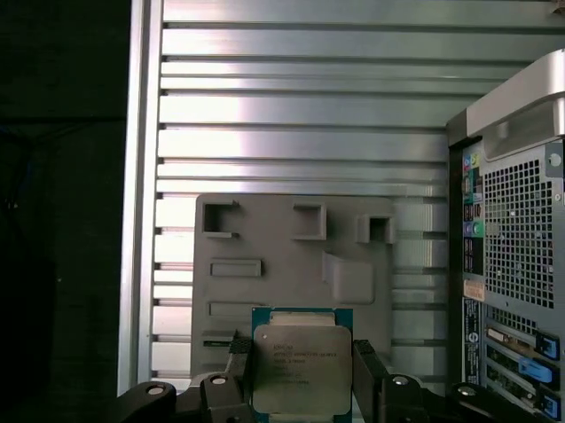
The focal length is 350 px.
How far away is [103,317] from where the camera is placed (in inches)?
47.18

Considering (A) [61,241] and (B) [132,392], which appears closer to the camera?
(B) [132,392]

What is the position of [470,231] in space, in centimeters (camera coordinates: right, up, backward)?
(19.4, -2.1, -36.1)

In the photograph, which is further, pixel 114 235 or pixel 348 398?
pixel 114 235

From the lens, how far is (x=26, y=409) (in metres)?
1.165

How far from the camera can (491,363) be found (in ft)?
1.145

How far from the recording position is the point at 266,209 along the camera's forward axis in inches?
15.36

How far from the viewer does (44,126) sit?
1201 millimetres

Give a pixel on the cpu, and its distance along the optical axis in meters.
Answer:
[301,375], 0.150 meters

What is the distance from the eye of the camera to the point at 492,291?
0.319 meters

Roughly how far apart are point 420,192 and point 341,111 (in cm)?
12.8

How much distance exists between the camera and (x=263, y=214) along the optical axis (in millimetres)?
390

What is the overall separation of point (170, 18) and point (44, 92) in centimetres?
112.2

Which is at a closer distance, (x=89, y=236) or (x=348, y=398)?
(x=348, y=398)

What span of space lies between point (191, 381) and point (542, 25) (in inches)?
22.04

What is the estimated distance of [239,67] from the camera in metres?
0.406

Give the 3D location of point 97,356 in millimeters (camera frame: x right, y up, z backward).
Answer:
(-640, -499, -1193)

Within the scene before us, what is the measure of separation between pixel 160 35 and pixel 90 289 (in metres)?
1.062
